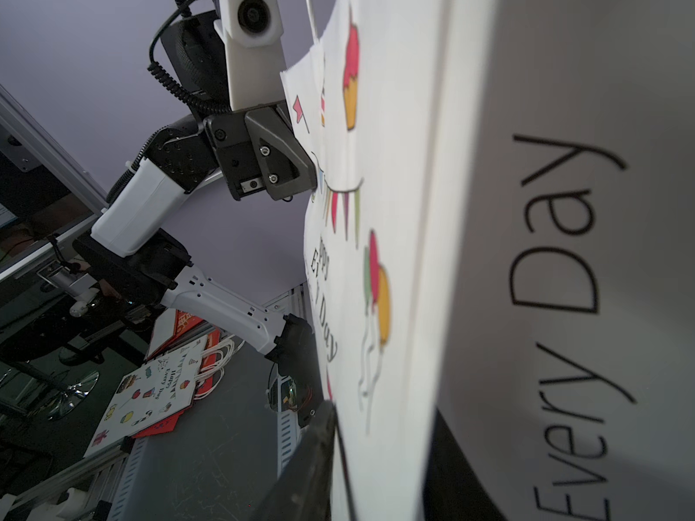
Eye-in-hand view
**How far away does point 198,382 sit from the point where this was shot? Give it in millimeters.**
791 mm.

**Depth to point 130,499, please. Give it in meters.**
0.643 m.

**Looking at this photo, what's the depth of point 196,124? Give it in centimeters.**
29.6 cm.

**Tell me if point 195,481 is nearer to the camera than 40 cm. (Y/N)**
N.

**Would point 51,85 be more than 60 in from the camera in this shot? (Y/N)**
N.

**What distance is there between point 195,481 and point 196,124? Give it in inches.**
24.5 in.

